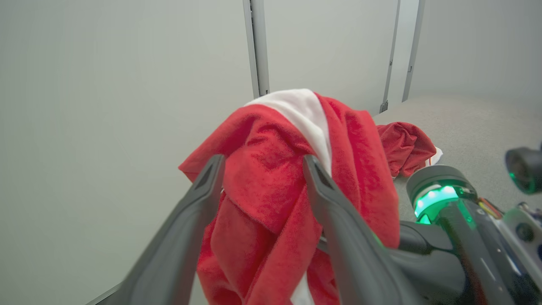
Operator: What distance separates the spot at (125, 131) from the cloth at pixel (271, 140)?
Robot: 53.7 cm
Operator: At what distance from the camera does the cloth at pixel (271, 140) appear?
Robot: 11.3 cm
Operator: From the camera, how far is the spot at (414, 67)?
Robot: 126.6 cm
Operator: What distance is the spot at (215, 107) from the camera at?
Robot: 65.1 cm
Operator: how far away is the spot at (91, 239) from the camera in this shot
Robot: 51.9 cm
